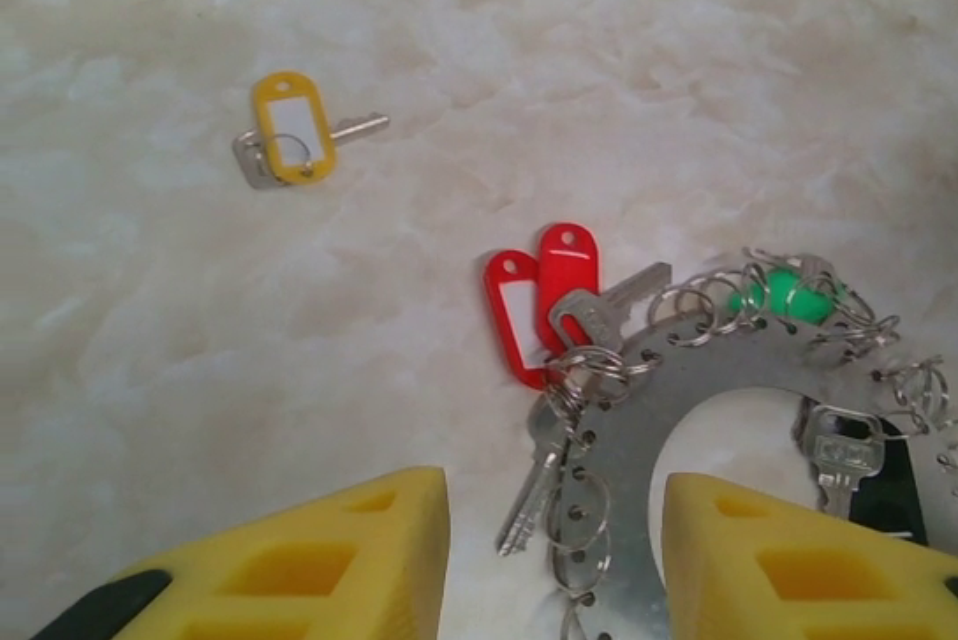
1. Could you check if the key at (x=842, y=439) is to the left or right of the yellow tag in this image?
right
2. On screen, must the yellow tag move down or up to reach the key?
down
